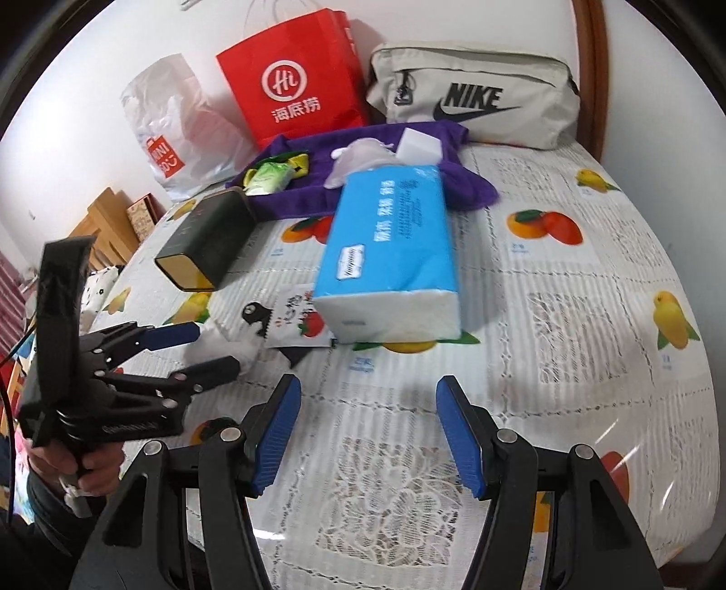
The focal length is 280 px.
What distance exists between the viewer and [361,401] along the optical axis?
174 millimetres

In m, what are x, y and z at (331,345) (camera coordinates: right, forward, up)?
(-0.028, 0.204, -0.027)

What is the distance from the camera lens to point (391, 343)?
0.641 feet

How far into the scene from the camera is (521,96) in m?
0.282

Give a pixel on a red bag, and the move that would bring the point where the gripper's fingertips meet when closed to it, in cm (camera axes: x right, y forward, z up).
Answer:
[295, 77], offset (-12.8, 22.0, 43.7)

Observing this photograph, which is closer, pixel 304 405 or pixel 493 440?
pixel 493 440

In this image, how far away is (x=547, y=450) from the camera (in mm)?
68

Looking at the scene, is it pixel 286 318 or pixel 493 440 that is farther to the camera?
pixel 286 318

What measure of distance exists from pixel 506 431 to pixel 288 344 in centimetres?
17.4

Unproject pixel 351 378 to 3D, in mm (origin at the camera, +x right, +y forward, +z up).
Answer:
(-11, 185, -48)

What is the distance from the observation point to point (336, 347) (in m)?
0.203

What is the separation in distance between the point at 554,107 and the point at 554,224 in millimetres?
255

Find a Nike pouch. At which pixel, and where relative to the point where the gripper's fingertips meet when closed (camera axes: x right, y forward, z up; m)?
(477, 91), offset (0.161, 0.171, 0.361)

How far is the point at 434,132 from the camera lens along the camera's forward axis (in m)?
0.355

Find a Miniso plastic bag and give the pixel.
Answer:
(177, 127)

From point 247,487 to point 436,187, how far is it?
22.2cm

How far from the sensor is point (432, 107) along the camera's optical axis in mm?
342

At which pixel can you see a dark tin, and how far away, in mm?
(209, 241), 259 mm

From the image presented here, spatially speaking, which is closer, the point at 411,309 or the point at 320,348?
the point at 411,309

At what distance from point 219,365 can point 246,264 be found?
16.2 cm

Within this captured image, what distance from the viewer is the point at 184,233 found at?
0.846 ft
